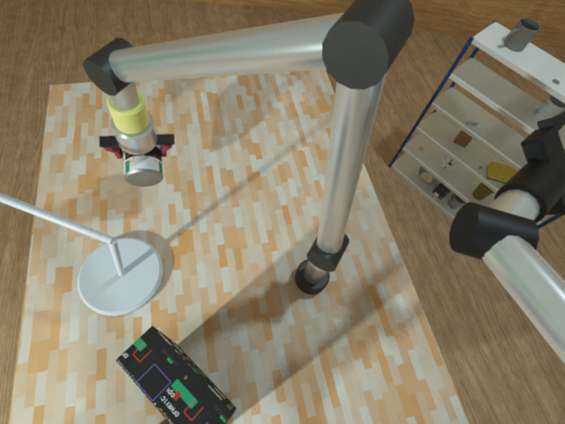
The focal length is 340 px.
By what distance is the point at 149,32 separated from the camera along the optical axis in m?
2.243

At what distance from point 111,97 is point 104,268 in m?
0.357

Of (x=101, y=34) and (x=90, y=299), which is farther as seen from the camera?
(x=101, y=34)

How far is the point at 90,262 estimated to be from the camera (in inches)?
27.39

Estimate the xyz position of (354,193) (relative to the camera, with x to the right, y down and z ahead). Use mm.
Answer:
(92, -24, 432)

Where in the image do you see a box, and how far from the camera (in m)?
[174, 381], 0.444 m

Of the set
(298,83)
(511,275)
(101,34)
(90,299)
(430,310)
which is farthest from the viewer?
(101,34)

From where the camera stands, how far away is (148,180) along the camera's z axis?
27.15 inches

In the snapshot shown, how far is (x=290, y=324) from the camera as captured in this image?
695mm

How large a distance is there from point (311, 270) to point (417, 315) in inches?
10.78

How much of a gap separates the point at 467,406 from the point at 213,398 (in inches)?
53.47

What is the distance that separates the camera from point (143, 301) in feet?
2.204

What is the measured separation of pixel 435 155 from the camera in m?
1.757

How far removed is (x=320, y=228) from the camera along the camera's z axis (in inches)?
20.23

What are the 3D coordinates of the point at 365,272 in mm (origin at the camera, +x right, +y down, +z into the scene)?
(189, 137, 766)

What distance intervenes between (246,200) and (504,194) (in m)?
0.547

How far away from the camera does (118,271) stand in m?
0.648

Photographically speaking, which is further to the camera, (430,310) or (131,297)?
(430,310)
